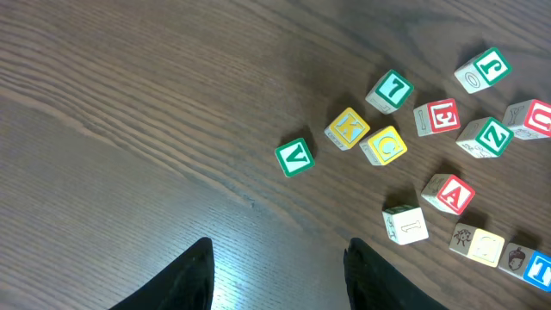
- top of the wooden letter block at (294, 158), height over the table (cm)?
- 3.1cm
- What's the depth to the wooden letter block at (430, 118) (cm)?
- 27.3cm
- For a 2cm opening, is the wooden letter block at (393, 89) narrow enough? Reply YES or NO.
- NO
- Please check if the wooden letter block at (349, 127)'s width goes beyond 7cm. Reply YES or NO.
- NO
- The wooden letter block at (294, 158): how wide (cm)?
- 3.1cm
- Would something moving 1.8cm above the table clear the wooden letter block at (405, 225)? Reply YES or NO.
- NO
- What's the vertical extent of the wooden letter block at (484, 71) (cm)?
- 3.1cm
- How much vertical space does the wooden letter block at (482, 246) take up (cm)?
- 3.1cm
